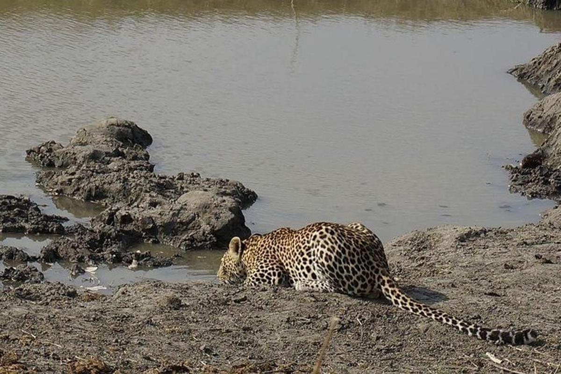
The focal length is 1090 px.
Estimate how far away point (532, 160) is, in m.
14.35
